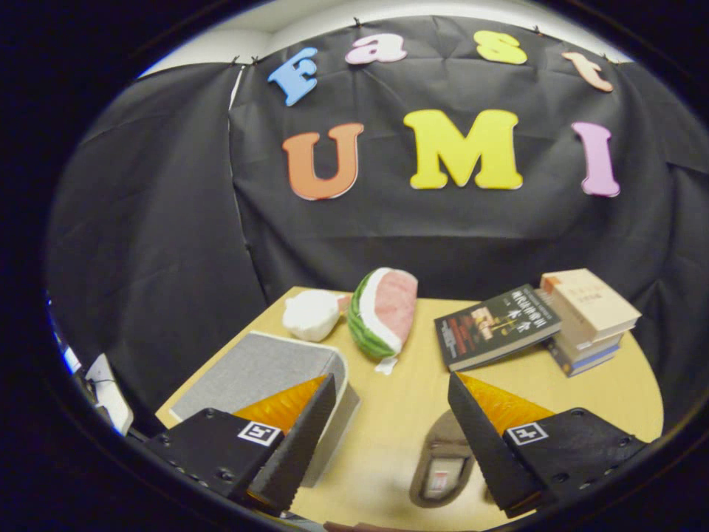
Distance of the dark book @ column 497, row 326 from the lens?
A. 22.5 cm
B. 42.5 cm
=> B.
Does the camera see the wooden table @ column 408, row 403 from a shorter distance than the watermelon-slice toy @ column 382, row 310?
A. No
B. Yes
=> B.
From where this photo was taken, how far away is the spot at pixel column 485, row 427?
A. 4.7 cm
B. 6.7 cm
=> B.
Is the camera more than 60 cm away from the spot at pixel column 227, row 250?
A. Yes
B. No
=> A.
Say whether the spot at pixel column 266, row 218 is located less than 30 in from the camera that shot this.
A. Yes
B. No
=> B.
